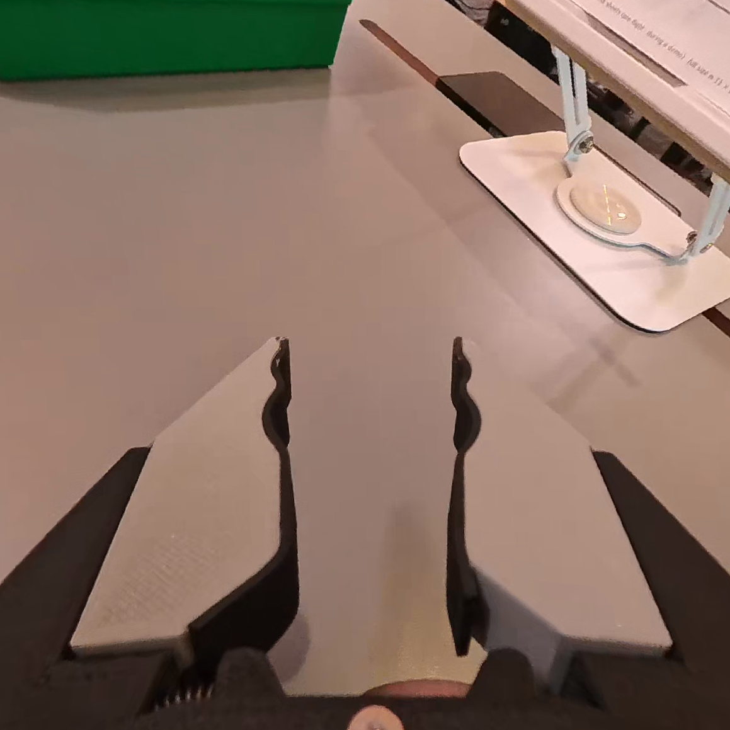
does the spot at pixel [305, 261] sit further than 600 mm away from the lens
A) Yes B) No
B)
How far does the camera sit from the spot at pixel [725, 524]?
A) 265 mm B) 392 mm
A)
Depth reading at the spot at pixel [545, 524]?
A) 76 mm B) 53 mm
A)
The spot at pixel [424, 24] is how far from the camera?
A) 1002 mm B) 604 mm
B)
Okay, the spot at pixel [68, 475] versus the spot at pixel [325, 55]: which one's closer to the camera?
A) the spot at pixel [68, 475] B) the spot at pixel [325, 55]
A)
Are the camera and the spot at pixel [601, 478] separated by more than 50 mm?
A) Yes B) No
A)
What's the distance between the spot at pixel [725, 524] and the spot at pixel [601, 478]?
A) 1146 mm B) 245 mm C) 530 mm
B)
